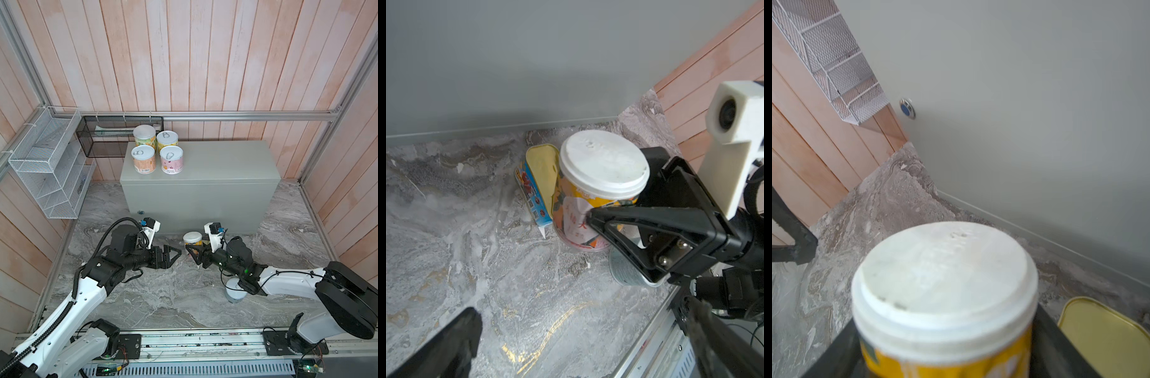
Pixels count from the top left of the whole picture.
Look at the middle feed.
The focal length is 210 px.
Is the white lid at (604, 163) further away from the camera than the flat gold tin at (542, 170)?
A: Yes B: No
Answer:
B: No
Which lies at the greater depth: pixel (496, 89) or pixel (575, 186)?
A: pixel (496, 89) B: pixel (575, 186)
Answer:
A: pixel (496, 89)
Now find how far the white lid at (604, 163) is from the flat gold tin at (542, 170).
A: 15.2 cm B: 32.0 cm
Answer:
A: 15.2 cm
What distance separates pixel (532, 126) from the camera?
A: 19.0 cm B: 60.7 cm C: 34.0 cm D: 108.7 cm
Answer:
C: 34.0 cm
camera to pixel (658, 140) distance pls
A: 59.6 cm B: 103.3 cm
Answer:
A: 59.6 cm
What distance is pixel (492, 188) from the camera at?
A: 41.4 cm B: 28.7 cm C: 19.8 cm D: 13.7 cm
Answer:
B: 28.7 cm
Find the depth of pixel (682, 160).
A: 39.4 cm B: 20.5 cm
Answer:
B: 20.5 cm
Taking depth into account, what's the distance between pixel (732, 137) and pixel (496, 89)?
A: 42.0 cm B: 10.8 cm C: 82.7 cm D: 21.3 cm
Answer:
D: 21.3 cm
